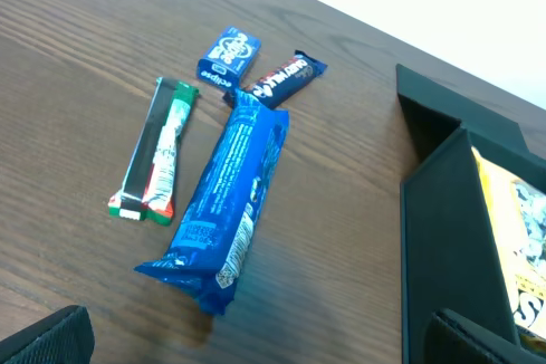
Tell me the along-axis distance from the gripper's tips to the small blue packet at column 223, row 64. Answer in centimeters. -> 27.3 centimetres
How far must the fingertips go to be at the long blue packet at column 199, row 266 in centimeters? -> 9.5 centimetres
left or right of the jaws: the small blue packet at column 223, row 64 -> left
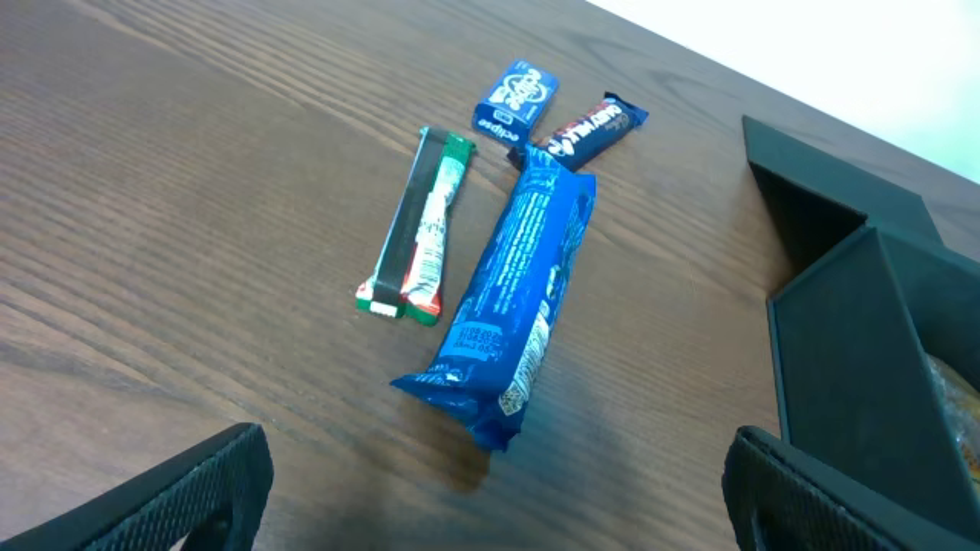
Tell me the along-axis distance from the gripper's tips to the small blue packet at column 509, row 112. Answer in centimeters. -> 27.4 centimetres
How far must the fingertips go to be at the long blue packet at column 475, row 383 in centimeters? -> 9.4 centimetres
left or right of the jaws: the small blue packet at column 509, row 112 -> right
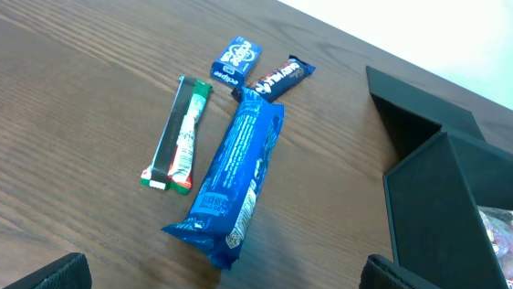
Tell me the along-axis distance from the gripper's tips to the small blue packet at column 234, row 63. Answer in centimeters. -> 28.0 centimetres
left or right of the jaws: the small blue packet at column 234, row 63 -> right
